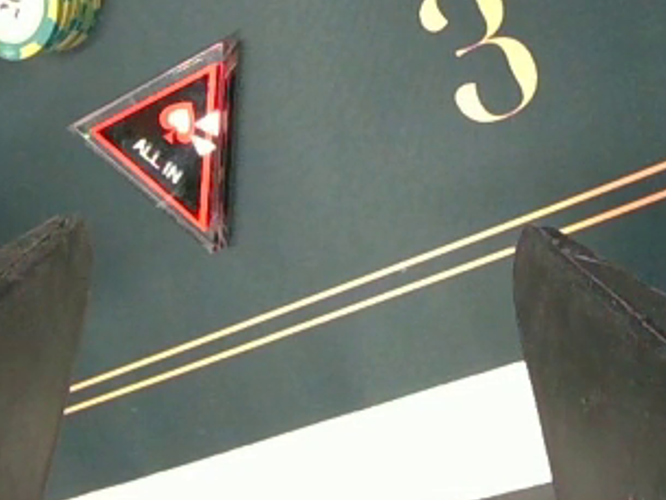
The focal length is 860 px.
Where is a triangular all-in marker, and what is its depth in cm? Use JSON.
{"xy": [164, 132], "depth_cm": 29.2}
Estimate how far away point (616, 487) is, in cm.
9.8
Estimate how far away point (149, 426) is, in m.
0.32
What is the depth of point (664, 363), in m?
0.09
